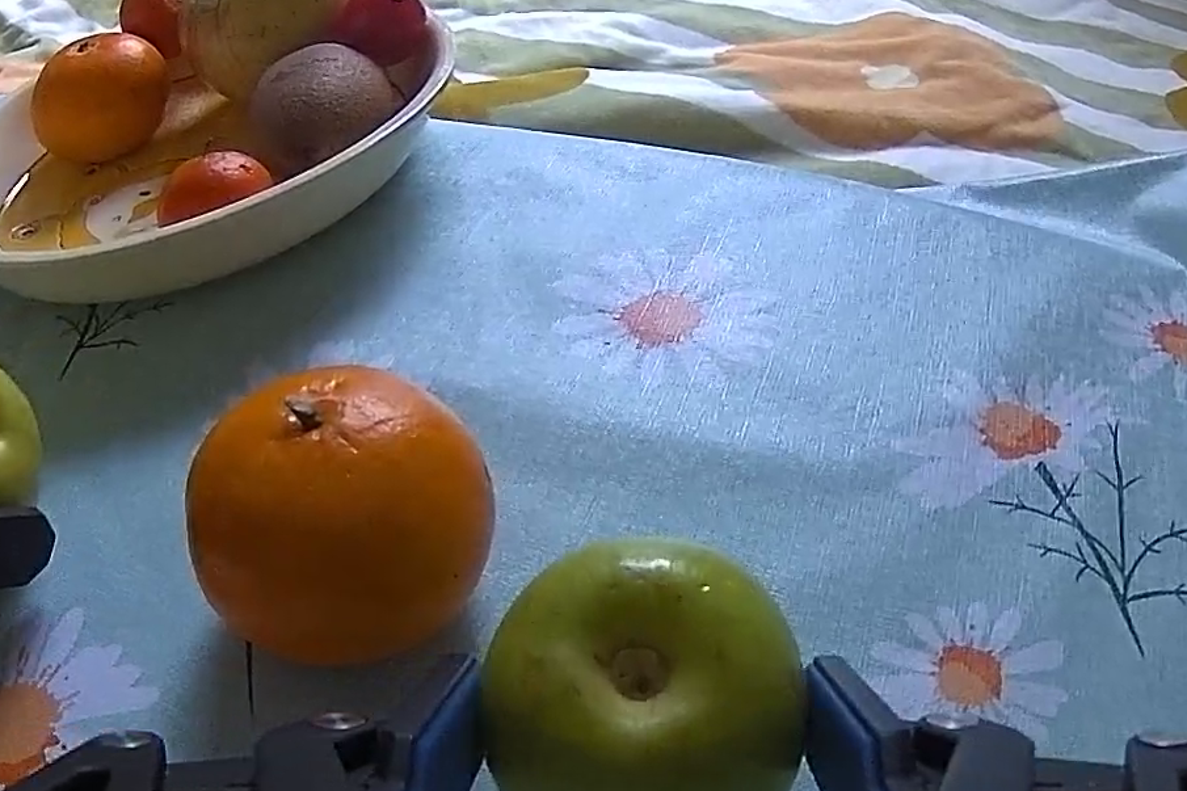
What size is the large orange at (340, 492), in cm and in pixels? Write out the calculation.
Physical span ≈ 5.4 cm
Opposite edges: (340, 366), (340, 664)
Span in pixels = 664 - 366 = 298 px
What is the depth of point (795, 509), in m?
0.21
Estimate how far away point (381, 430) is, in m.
0.17
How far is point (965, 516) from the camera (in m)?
0.21
